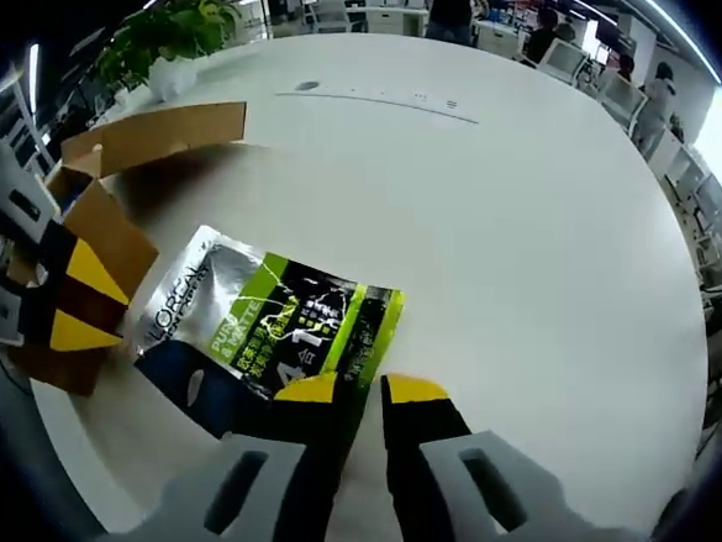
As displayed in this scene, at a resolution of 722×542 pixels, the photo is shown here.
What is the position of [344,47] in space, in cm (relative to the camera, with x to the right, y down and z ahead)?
(-4.0, -54.6, 46.2)

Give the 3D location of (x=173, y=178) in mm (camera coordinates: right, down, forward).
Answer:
(-210, -101, 221)

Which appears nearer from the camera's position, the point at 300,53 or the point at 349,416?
the point at 349,416

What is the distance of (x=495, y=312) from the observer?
0.139 metres

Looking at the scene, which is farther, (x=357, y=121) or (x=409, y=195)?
(x=357, y=121)

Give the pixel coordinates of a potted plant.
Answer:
(169, 31)

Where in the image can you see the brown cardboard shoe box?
[138,136]

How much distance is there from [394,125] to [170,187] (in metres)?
0.250

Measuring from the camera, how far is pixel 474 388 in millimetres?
119

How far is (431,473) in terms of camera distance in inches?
1.95

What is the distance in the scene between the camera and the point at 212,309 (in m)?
0.143

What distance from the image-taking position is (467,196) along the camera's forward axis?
18.5cm

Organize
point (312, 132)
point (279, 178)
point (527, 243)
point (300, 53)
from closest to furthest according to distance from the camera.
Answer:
1. point (527, 243)
2. point (279, 178)
3. point (312, 132)
4. point (300, 53)

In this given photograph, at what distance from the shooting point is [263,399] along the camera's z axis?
118 millimetres

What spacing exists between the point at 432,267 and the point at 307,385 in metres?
0.103

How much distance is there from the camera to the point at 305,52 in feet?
1.507

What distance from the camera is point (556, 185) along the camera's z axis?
195 mm

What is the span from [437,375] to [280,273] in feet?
0.356

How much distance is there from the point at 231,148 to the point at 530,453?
36.2cm

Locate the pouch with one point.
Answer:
(262, 309)
